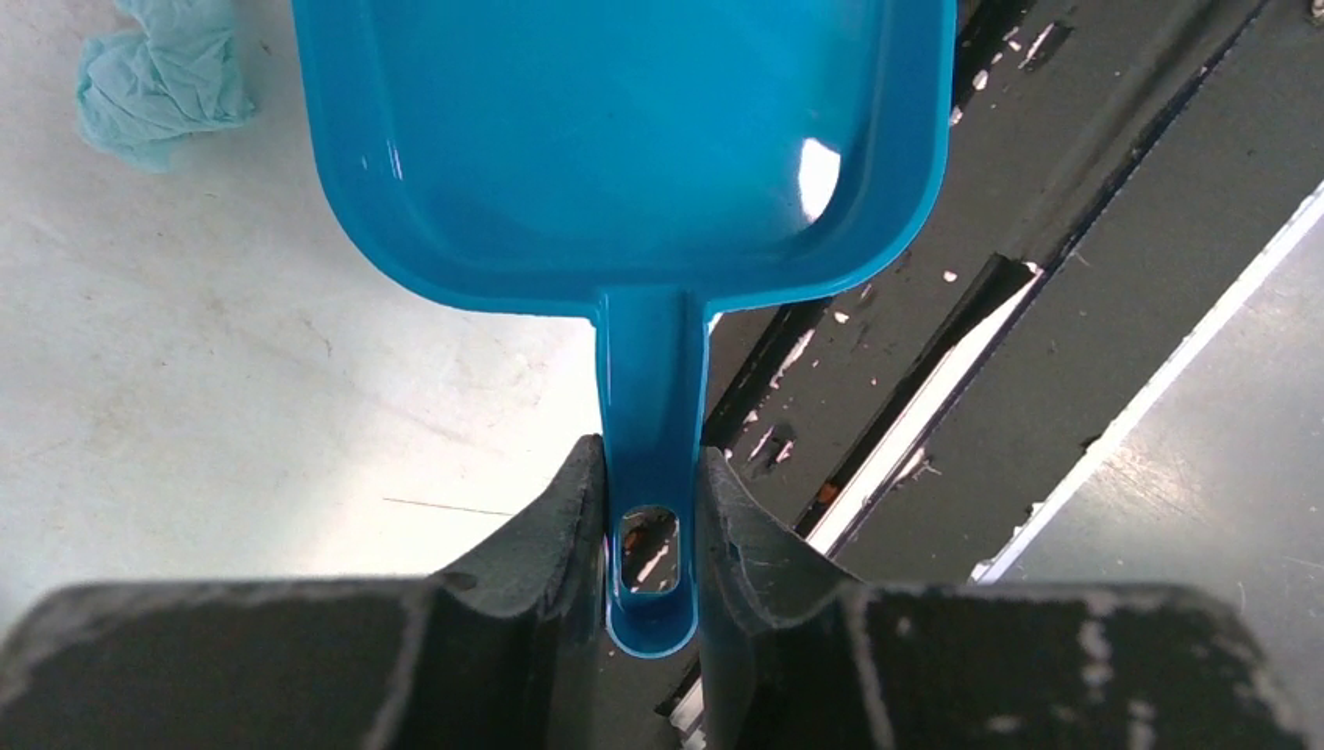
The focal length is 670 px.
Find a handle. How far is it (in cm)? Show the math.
Position in the image: (650, 319)
Endpoints: (652, 289), (652, 657)
Size in pixels = 657 - 289 = 368 px
Physical size ≈ 7.4 cm
Distance = focal length × physical size / size in pixels = 670 × 7.4 / 368 = 13.5 cm
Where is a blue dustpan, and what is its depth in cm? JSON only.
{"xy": [567, 144], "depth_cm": 13.2}
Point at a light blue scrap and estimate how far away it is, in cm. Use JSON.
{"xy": [158, 94], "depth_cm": 17.5}
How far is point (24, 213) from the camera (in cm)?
20.7
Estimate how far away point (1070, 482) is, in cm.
25.5
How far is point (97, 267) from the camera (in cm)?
21.4
